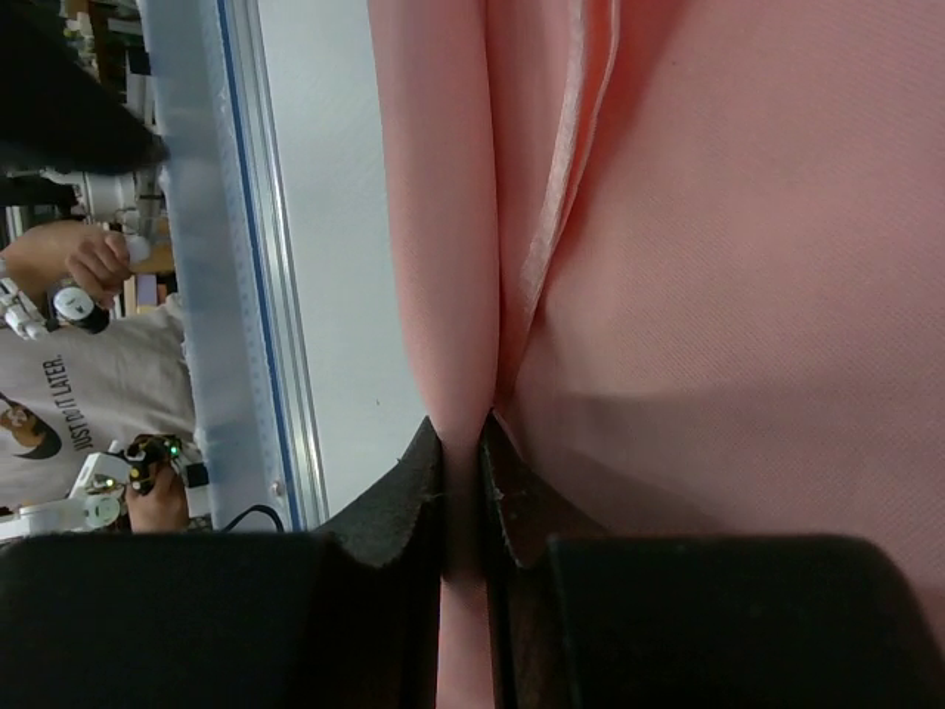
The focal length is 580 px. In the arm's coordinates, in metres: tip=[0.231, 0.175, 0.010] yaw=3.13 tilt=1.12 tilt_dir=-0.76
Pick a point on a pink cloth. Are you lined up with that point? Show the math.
Pink cloth: pixel (668, 207)
Spot straight below the gripper: (489, 430)
Offset right in the picture ≈ 0.053 m
Offset up in the picture ≈ 0.056 m
Picture right, in the arm's axes = (cos(yaw), sin(yaw)) = (cos(3.13), sin(3.13)) = (-1.000, 0.012)
Picture up, in the arm's axes = (-sin(yaw), cos(yaw)) = (-0.012, -1.000)
Move = offset right * picture right + offset up * picture up = 0.053 * (-1.000, 0.012) + 0.056 * (-0.012, -1.000) = (-0.054, -0.055) m
Goal = tip + move = (0.231, 0.175) + (-0.054, -0.055) = (0.177, 0.120) m
Distance to move = sqrt((-0.054)^2 + (-0.055)^2) = 0.077 m
Lined up (within 0.02 m)? 0.077 >= 0.02, so no
